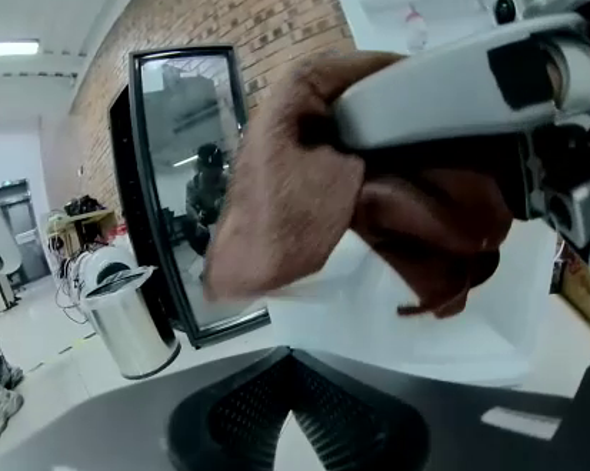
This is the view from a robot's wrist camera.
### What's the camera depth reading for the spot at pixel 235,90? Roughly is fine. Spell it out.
sixty-five centimetres

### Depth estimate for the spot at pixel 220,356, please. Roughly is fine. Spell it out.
sixty-one centimetres

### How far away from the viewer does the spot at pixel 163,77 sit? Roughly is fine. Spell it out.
fifty-six centimetres

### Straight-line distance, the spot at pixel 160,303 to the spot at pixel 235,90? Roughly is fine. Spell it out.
seventy-eight centimetres

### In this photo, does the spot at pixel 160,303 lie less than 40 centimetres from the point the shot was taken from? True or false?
false

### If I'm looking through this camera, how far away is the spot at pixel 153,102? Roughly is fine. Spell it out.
fifty-six centimetres

